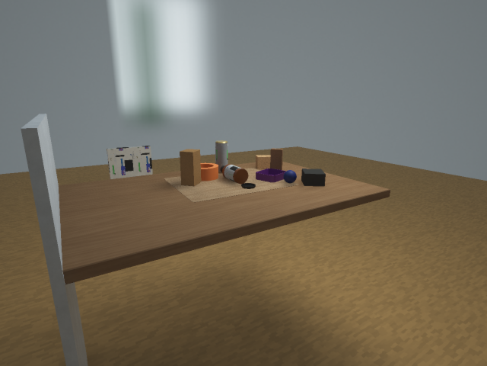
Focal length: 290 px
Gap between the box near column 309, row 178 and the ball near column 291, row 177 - 2.5 centimetres
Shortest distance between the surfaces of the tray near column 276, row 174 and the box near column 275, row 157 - 1.7 centimetres
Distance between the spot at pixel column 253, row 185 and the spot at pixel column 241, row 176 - 5.7 centimetres
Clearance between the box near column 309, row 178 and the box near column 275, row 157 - 10.8 centimetres
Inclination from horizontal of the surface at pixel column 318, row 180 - 90°
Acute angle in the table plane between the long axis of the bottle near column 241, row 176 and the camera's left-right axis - 58°
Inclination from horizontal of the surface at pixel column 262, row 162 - 90°
